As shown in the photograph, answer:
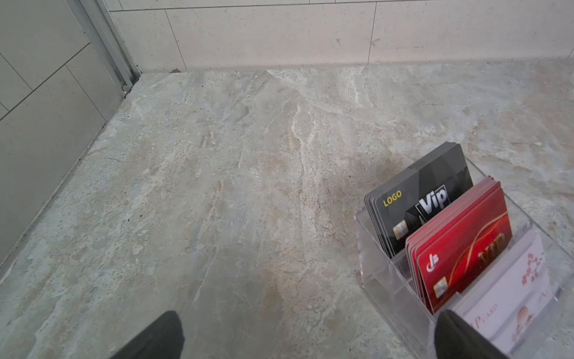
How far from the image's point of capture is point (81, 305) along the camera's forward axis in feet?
0.71

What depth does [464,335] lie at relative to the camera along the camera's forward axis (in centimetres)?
7.3

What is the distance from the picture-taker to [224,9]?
0.39 m

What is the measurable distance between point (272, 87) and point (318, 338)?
0.995 feet

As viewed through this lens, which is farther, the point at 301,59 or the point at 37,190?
the point at 301,59

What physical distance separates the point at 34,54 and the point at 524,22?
671 millimetres

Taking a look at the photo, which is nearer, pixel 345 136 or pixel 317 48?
pixel 345 136

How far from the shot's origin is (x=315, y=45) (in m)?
0.42

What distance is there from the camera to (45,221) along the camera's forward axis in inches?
10.62

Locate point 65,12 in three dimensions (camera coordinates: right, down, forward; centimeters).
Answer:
(-29.2, -20.9, 37.0)

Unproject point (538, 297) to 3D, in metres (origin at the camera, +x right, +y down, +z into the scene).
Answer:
(0.161, 0.070, 0.158)

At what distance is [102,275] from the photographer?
23.1 cm

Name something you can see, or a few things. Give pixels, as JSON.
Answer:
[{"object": "acrylic box", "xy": [382, 282]}]

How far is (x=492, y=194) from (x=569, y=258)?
10.8cm

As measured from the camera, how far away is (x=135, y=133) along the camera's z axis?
34.1 centimetres

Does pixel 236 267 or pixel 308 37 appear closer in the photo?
pixel 236 267

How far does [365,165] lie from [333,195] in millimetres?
52

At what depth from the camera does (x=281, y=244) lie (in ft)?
0.76
